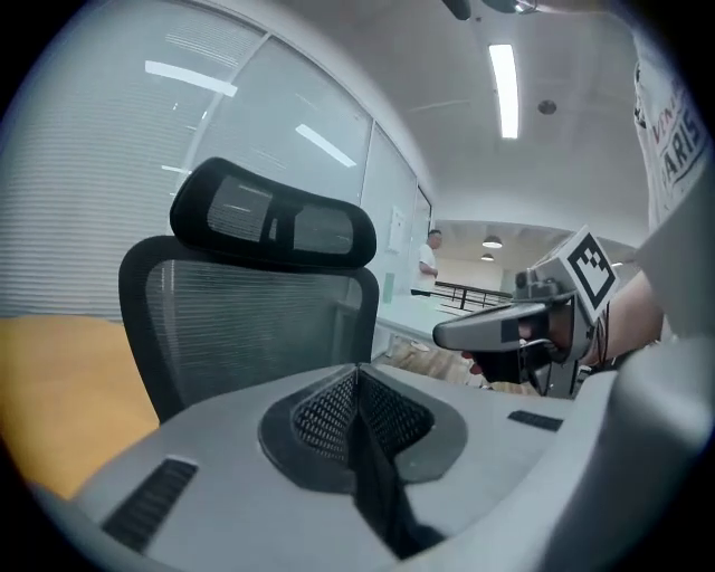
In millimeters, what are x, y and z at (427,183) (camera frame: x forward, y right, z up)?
(2277, 1074, 1548)

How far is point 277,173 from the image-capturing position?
0.715m

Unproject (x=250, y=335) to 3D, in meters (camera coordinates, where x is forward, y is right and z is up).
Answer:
(0.281, -0.202, -0.099)

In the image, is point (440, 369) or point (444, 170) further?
point (444, 170)

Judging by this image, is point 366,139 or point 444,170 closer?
point 366,139

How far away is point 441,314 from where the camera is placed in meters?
1.127

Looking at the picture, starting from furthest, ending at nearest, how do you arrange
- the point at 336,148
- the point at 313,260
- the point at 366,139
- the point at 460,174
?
the point at 460,174 → the point at 366,139 → the point at 336,148 → the point at 313,260

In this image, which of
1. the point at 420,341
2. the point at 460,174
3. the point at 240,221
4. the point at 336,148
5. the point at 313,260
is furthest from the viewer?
the point at 460,174

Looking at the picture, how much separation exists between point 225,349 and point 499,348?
0.380 metres

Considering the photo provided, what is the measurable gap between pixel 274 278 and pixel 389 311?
891 millimetres

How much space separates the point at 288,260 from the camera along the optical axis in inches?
11.69

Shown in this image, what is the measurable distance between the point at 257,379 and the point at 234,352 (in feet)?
0.280

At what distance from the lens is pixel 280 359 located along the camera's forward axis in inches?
13.02

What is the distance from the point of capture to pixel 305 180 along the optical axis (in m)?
0.846

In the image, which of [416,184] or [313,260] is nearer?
[313,260]

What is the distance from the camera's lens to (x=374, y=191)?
53.02 inches

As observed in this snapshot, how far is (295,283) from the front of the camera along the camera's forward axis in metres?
0.345

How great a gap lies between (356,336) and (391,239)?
1.451 meters

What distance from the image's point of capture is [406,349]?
7.188 feet

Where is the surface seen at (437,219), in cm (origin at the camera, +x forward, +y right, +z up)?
(278.5, 144.2, 116.7)

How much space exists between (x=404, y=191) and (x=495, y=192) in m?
1.802

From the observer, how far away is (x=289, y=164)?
29.57 inches

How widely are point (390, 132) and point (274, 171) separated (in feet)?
4.569
